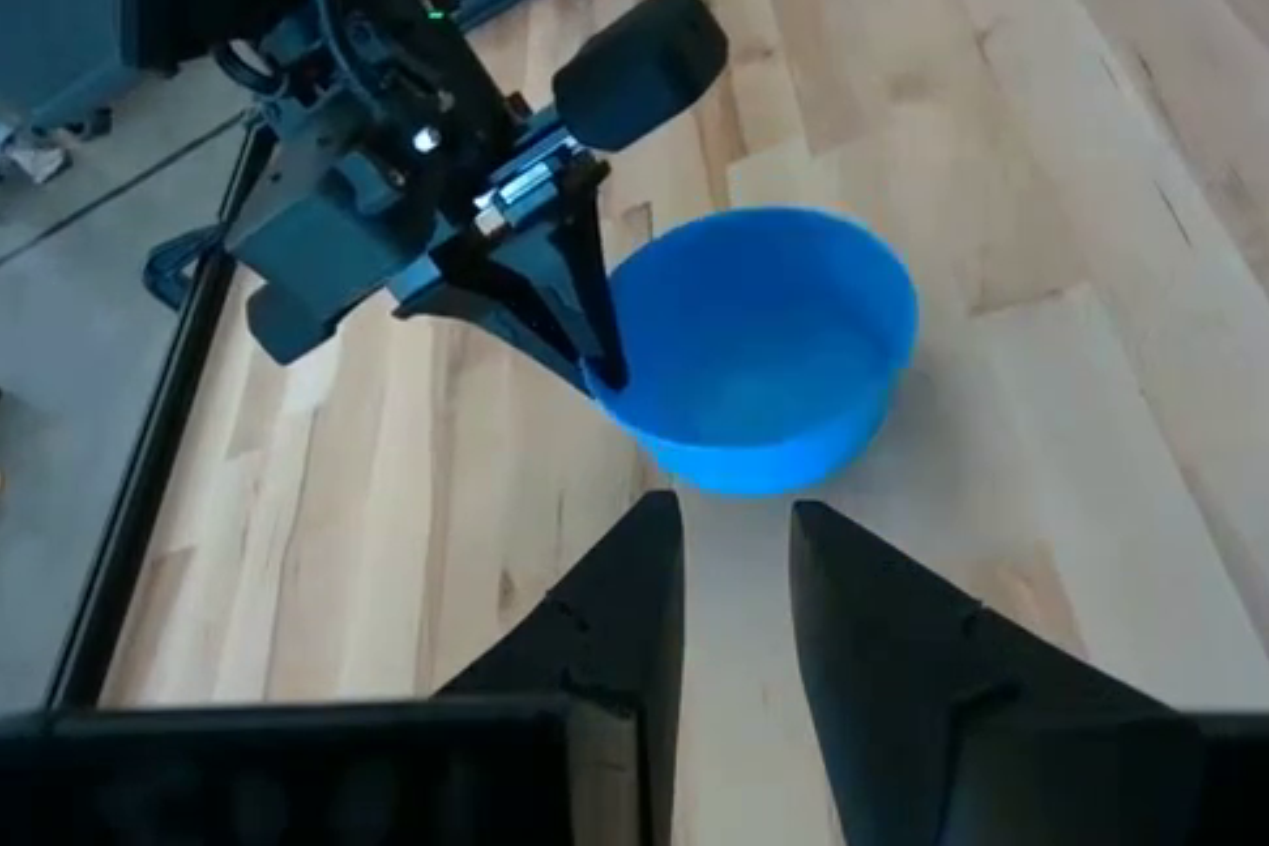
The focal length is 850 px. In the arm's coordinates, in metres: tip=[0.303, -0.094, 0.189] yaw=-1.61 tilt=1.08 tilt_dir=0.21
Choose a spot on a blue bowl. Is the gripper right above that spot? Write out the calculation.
Blue bowl: at (766, 298)
Going straight down, the gripper lands at: (971, 821)
Gap right in the picture ≈ -0.033 m
Gap up in the picture ≈ 0.186 m
Picture right, in the arm's axes = (cos(yaw), sin(yaw)) = (cos(-1.61), sin(-1.61)) = (-0.039, -0.999)
Picture up, in the arm's axes = (-sin(yaw), cos(yaw)) = (0.999, -0.039)
Move = gap right * picture right + gap up * picture up = -0.033 * (-0.039, -0.999) + 0.186 * (0.999, -0.039) = (0.187, 0.026) m
New position = tip + move = (0.303, -0.094) + (0.187, 0.026) = (0.490, -0.068) m
Distance to move = sqrt(0.187^2 + 0.026^2) = 0.189 m
Lined up (within 0.02 m)? 0.189 >= 0.02, so no
